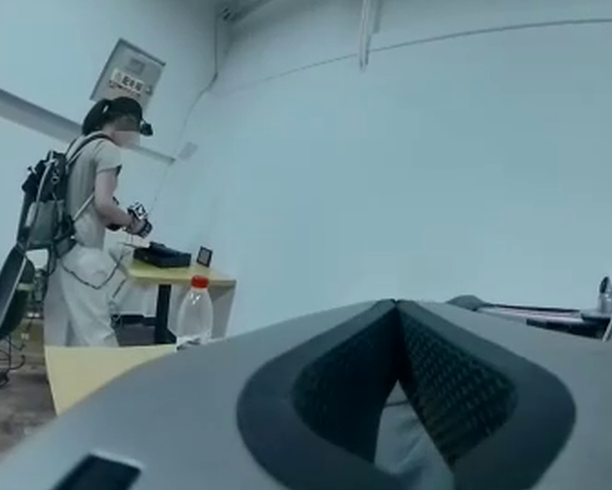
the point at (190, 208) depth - 2.33 m
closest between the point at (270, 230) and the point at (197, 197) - The point at (270, 230)
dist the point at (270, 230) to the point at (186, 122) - 1.62 m
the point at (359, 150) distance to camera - 1.28 m
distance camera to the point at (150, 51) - 2.03 m
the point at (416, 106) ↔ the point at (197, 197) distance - 1.83 m
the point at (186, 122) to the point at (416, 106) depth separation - 1.40 m
